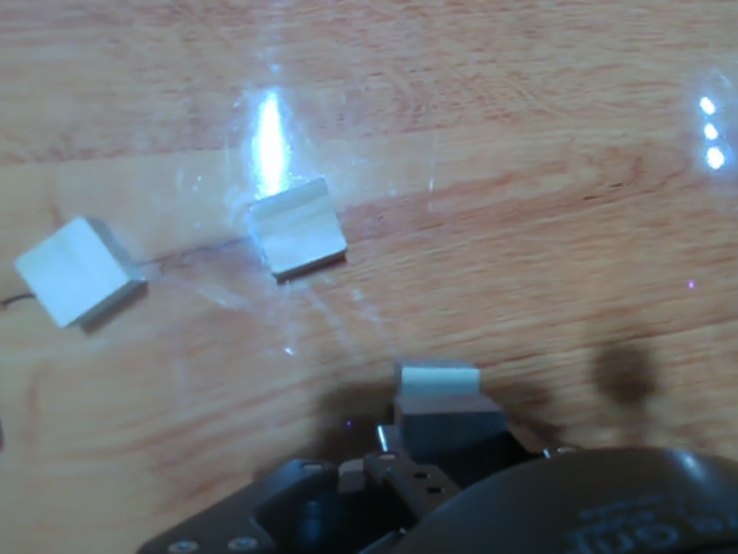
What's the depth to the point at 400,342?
0.289 m.

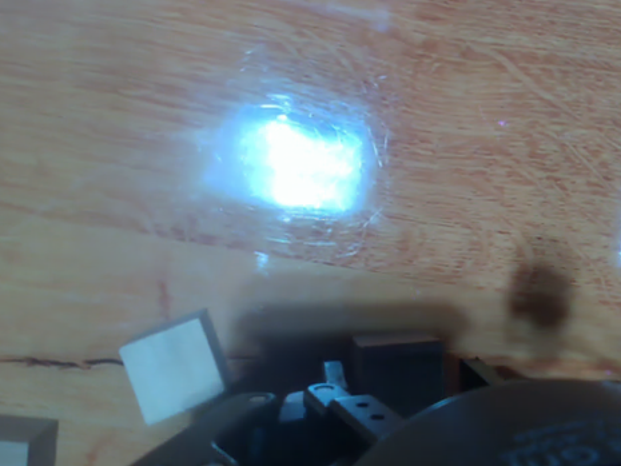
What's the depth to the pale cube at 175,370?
0.214 m.

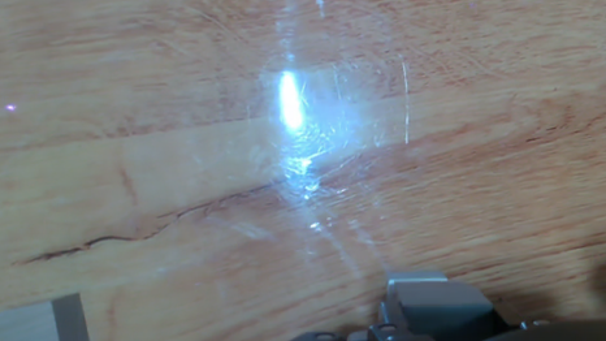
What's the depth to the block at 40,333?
0.291 m.

